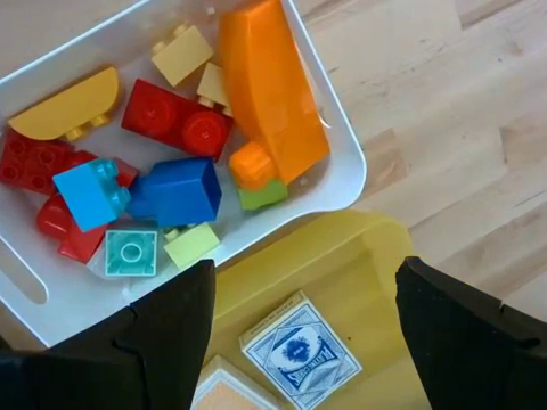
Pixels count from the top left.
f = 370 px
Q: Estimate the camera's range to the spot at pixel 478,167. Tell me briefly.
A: Depth: 31.9 cm.
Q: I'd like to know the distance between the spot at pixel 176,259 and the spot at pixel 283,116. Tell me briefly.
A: About 11.3 cm apart.
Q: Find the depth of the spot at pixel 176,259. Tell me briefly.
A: The spot at pixel 176,259 sits about 23.7 cm away.
